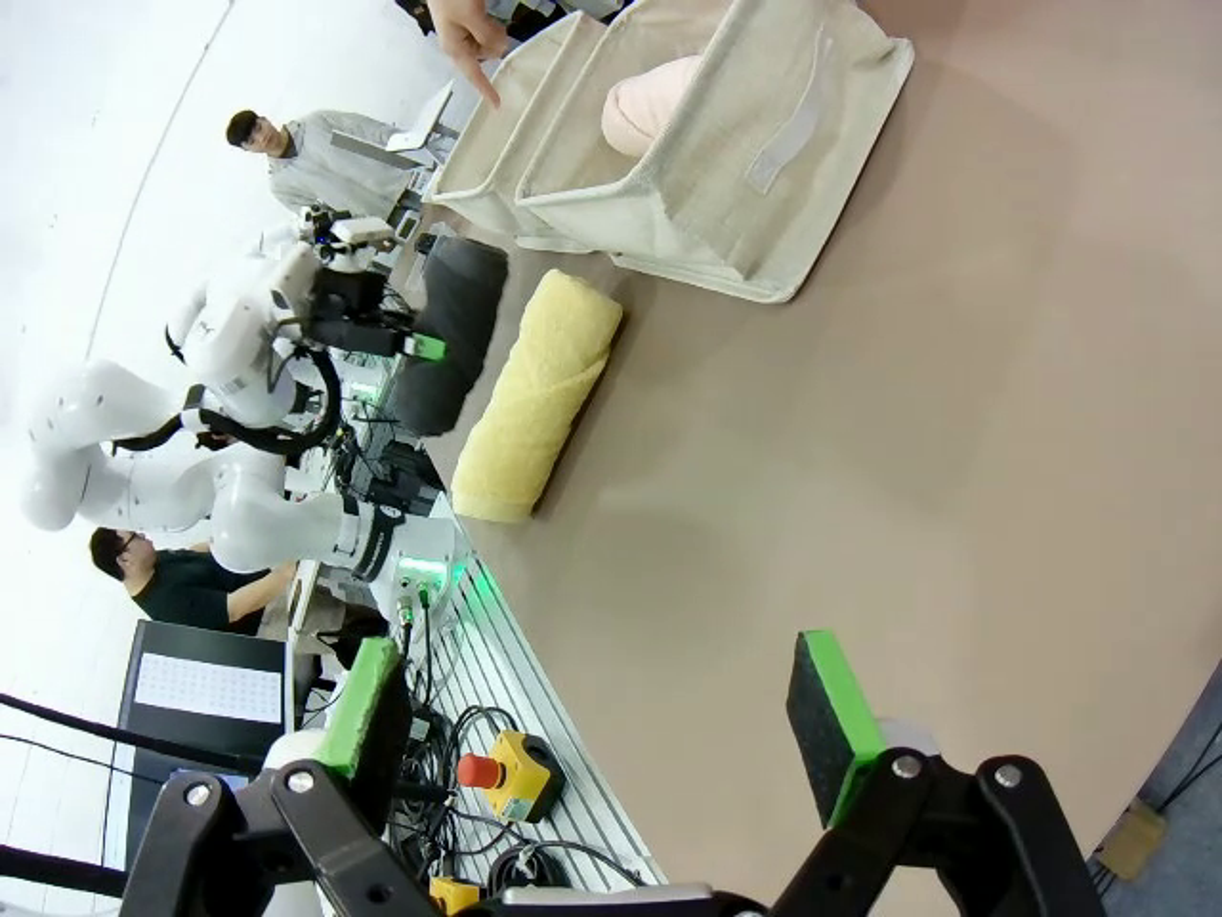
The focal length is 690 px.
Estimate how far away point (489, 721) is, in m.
0.862
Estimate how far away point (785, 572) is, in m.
0.358
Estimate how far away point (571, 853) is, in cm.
64.6
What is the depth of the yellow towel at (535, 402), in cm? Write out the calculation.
Physical size ≈ 21.3 cm
Endpoints: (484, 518), (587, 286)
Size in the image = sqrt((587 - 484)^2 + (518 - 286)^2) = 254 px
Distance = focal length * physical size / size in the image = 690 * 21.3 / 254 = 57.9 cm
